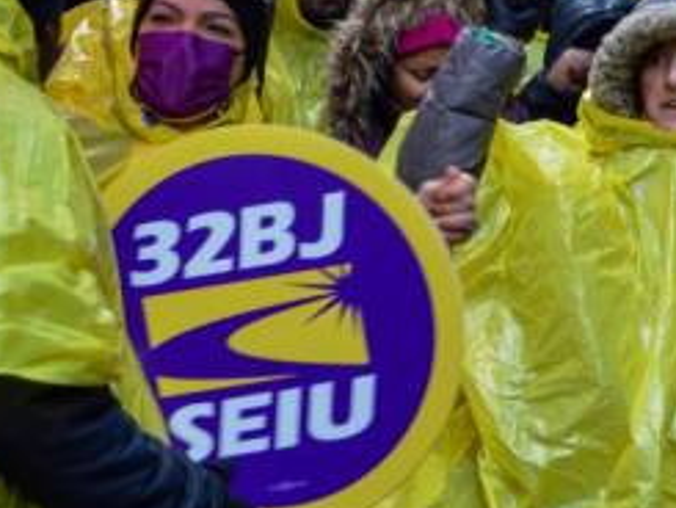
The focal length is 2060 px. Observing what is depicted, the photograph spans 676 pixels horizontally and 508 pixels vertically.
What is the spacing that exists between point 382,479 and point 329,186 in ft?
1.29

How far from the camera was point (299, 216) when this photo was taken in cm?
276

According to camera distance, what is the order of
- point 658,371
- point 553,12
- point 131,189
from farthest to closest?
point 553,12
point 658,371
point 131,189

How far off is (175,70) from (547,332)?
0.78 metres

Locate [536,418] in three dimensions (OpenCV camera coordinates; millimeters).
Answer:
(340, 282, 3541)

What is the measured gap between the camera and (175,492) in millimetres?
2292

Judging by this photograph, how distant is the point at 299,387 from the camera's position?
9.04 feet

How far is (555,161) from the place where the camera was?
145 inches

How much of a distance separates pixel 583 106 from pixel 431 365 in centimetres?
117

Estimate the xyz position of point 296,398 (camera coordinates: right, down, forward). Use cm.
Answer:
(-5, 19, 275)

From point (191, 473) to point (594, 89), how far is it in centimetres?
172

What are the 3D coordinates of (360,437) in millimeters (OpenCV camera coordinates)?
(30, 243, 2762)

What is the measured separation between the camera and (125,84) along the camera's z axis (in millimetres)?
3588

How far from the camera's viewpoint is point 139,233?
2699mm

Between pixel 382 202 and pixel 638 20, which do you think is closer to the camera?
pixel 382 202

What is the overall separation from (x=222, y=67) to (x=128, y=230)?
91cm

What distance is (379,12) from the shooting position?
4291 mm

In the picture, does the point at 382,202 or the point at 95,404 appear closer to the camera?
the point at 95,404

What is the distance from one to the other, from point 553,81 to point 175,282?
2.49 meters

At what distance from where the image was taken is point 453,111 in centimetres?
329

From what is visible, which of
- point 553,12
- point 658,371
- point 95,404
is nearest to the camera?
point 95,404

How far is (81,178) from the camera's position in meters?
2.28

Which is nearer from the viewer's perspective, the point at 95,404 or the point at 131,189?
the point at 95,404
